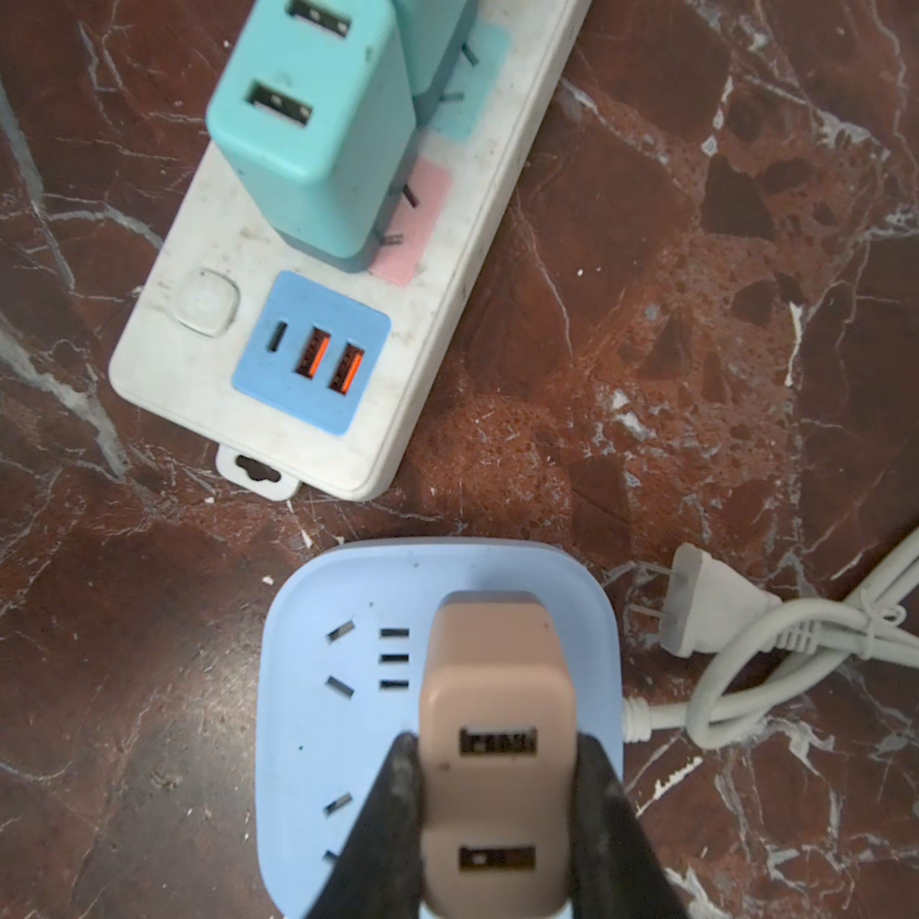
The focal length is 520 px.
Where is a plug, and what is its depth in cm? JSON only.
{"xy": [494, 717], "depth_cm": 8.2}
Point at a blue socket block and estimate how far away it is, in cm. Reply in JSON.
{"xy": [331, 717], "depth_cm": 13.8}
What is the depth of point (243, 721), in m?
0.166
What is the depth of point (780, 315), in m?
0.178
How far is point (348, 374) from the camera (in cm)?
14.4
